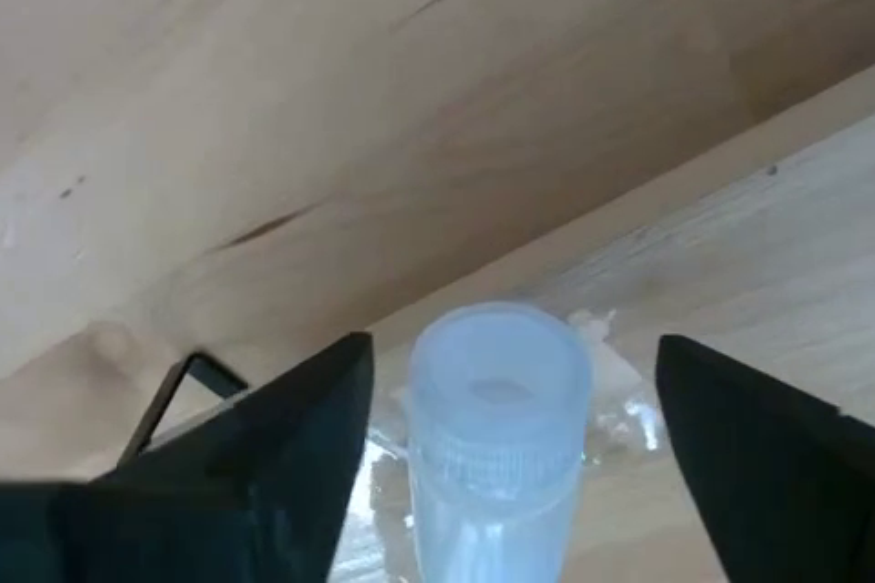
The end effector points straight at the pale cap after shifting 0.005 m to the left and 0.006 m down.
